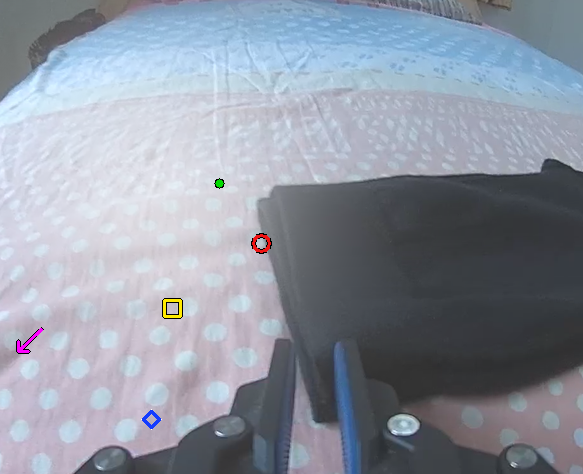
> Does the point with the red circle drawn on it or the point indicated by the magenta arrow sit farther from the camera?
the point with the red circle drawn on it
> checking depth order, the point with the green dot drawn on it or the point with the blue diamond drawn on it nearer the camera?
the point with the blue diamond drawn on it
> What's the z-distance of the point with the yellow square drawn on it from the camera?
6.6 in
